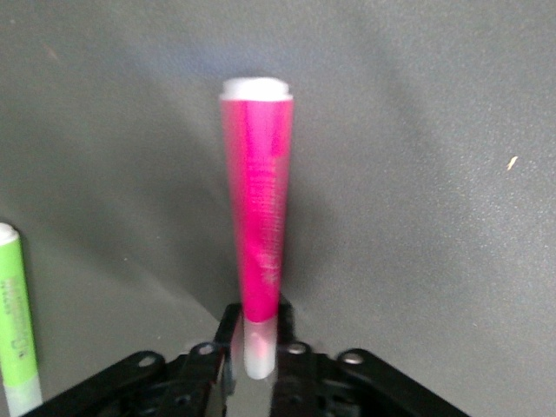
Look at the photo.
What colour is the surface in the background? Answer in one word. Grey
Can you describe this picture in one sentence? A black gripper is positioned around the end of a bright pink marker with white ends, with part of a green marker visible at the left on a plain grey surface.
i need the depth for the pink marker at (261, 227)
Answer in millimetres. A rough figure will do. 127 mm
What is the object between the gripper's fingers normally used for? It is normally used for writing, colouring or highlighting.
